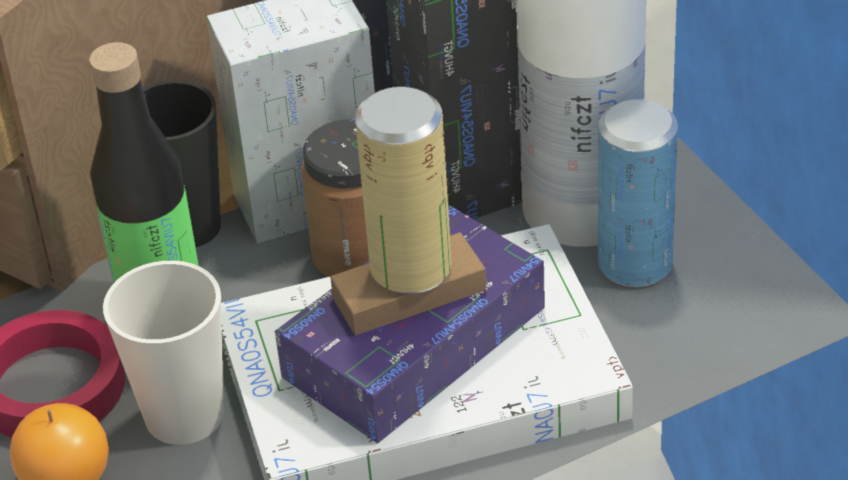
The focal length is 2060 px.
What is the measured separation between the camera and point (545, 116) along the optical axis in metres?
1.426

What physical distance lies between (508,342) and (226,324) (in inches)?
7.64

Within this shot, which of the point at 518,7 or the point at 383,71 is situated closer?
the point at 518,7

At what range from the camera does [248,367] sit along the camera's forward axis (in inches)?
54.40

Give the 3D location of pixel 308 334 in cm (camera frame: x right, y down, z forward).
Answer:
(-7.5, 6.1, 133.7)

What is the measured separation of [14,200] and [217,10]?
22.1 centimetres

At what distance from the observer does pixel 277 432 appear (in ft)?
4.387

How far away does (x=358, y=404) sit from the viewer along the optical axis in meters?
1.314

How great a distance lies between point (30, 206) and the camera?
1.439 m

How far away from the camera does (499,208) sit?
152.8cm

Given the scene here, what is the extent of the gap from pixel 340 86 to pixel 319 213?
91 millimetres

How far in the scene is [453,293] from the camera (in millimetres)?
1346

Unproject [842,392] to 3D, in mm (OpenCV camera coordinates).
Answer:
(366, 133, 1803)

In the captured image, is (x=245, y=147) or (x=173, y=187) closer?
(x=173, y=187)

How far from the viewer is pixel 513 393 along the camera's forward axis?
4.433ft

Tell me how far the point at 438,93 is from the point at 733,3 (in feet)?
1.720
